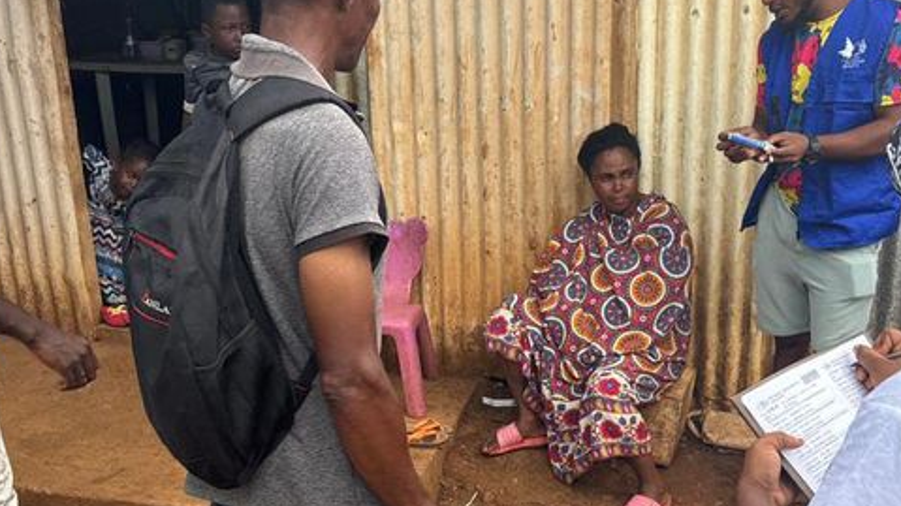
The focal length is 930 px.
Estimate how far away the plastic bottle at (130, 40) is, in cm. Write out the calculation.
Edge pixels: (130, 17), (130, 58)
Actual size ≈ 28.3 cm
Size in the image = 58 - 17 = 41 px
Distance = focal length · actual size / size in the image = 930 · 28.3 / 41 = 641.9 cm
